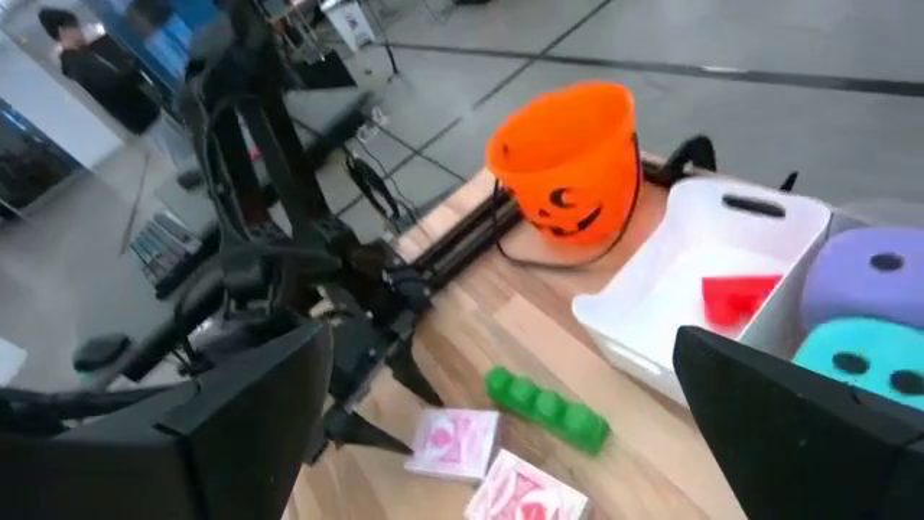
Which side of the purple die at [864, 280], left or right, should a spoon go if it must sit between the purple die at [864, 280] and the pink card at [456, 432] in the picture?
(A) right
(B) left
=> (B) left
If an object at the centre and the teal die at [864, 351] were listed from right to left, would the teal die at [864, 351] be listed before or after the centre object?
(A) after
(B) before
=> (B) before
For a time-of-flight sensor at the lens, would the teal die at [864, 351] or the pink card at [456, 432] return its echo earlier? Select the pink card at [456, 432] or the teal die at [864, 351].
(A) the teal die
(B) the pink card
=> (A) the teal die
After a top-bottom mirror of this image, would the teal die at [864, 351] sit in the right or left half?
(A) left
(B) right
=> (B) right
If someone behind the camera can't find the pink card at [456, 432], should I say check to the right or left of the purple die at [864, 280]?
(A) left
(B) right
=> (A) left
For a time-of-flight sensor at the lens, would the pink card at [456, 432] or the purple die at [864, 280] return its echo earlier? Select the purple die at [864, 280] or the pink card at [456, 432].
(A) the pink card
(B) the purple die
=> (B) the purple die
